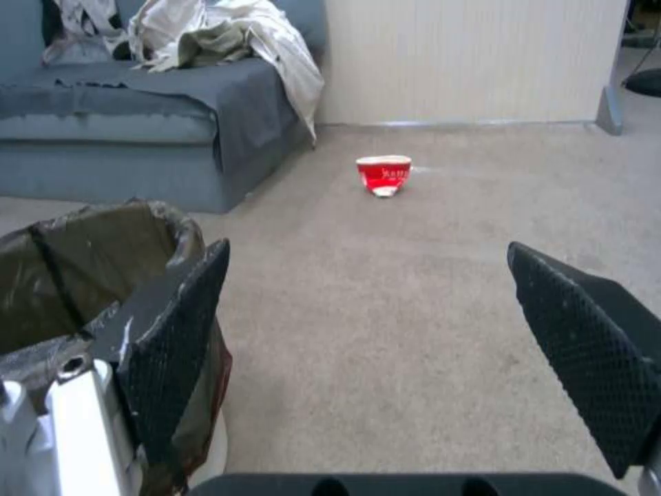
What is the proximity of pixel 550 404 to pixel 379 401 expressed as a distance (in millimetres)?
229

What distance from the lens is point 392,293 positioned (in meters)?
0.663

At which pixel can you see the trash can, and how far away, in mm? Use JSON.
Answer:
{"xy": [82, 276], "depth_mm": 422}

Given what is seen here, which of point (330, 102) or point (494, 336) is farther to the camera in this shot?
point (330, 102)

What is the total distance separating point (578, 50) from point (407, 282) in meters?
1.070

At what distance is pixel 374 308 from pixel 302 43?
35.42 inches

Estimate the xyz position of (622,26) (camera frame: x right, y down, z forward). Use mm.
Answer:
(1005, -590, 1159)

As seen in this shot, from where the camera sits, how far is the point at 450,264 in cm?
71.4

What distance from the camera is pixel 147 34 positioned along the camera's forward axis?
4.141 feet

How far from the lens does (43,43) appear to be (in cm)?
149.7

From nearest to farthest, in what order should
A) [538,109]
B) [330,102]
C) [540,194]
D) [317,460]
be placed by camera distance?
[317,460] → [540,194] → [538,109] → [330,102]

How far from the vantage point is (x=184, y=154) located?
0.943 metres

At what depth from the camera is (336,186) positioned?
1.057 m

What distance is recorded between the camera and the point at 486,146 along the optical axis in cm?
118.9

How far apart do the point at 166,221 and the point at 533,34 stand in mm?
1362

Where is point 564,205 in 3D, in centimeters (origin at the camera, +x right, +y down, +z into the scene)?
(58.9, -9.2, 84.6)

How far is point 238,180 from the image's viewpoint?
1.010 meters

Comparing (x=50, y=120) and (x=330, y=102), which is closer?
(x=50, y=120)
